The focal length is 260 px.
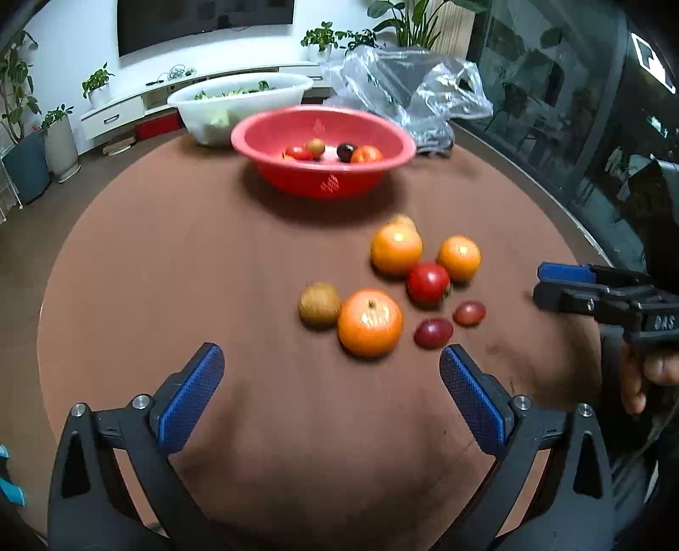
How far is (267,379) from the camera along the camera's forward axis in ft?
0.470

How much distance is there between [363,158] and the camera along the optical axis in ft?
0.880

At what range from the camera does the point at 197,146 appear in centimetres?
33.4

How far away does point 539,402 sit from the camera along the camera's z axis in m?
0.135

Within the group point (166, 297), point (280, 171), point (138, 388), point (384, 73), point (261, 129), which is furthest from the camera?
point (384, 73)

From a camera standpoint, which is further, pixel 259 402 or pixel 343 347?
pixel 343 347

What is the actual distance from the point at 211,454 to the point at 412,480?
113mm

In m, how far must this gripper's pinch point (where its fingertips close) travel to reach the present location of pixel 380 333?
0.029

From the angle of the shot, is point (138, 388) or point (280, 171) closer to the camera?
point (138, 388)

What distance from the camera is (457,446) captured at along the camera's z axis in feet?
0.397

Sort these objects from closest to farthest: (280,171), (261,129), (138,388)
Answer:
(138,388) → (280,171) → (261,129)

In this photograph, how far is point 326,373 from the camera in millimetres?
149

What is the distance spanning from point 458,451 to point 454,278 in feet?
0.437

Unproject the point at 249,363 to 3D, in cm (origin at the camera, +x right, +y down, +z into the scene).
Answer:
(-5.0, 5.6, 14.8)

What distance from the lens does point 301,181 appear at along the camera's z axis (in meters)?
0.220

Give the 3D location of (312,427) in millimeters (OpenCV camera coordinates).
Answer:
(-10, 86, 128)

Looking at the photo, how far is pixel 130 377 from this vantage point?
12.7 centimetres

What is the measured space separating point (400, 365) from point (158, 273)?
197 millimetres

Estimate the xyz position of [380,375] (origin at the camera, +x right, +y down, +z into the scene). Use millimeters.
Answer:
(30, 64, 151)

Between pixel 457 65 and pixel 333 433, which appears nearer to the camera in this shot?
pixel 333 433

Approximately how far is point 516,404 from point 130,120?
6.970ft

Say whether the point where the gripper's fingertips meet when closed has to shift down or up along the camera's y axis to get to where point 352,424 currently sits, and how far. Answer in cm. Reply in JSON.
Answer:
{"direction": "down", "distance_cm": 5.2}

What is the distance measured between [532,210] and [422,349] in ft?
1.090

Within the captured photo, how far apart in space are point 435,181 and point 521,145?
245.0 cm

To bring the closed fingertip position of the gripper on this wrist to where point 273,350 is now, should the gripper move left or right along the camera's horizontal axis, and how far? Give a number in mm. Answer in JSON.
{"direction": "left", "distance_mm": 36}

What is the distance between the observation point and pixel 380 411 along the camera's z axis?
0.136 meters

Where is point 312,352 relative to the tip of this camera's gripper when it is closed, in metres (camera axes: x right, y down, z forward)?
(-0.012, 0.015, 0.027)
